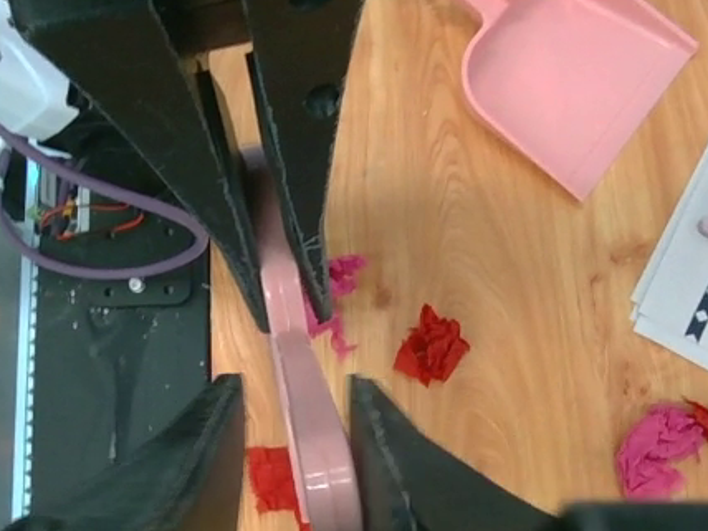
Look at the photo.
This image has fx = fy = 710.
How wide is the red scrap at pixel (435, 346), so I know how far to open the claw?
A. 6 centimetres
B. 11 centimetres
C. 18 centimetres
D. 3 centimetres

D. 3 centimetres

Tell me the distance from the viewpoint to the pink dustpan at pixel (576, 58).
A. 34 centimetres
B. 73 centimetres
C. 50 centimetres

C. 50 centimetres

